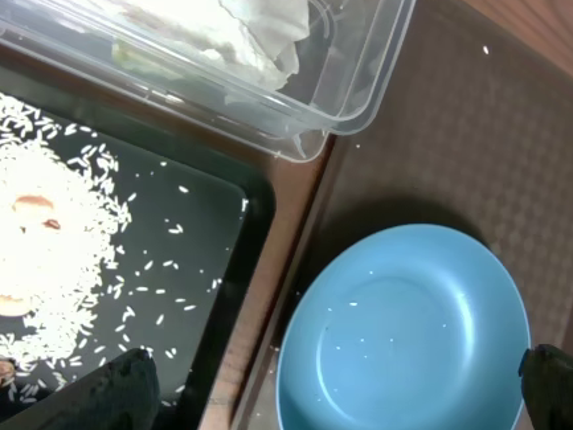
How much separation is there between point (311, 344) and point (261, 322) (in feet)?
0.129

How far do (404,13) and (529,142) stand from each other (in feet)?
0.744

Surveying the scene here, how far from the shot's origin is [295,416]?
0.951 ft

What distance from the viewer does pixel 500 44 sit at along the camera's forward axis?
1.184 ft

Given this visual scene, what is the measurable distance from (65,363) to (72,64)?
0.178m

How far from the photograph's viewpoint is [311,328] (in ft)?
0.995

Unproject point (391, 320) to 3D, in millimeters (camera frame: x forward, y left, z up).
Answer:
(326, -82, -82)

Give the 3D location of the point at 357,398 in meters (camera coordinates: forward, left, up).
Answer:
(0.318, -0.054, -0.139)

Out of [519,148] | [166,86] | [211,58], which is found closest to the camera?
[211,58]

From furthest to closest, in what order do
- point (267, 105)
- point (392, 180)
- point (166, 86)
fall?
point (392, 180) > point (166, 86) > point (267, 105)

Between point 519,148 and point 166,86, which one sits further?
point 519,148

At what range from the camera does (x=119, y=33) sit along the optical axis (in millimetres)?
211

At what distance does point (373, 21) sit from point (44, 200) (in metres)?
0.218

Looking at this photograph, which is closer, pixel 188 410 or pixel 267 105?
pixel 267 105

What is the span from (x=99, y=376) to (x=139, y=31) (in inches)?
7.07

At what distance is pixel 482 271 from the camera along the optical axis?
31.4cm

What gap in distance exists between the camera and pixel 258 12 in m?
0.273

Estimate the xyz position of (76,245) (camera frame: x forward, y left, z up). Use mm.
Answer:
(274, 125, -18)

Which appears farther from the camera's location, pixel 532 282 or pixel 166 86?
pixel 532 282

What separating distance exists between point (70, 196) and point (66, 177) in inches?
0.44

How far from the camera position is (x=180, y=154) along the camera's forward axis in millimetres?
288

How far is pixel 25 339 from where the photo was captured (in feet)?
0.874

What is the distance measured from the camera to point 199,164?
11.51 inches
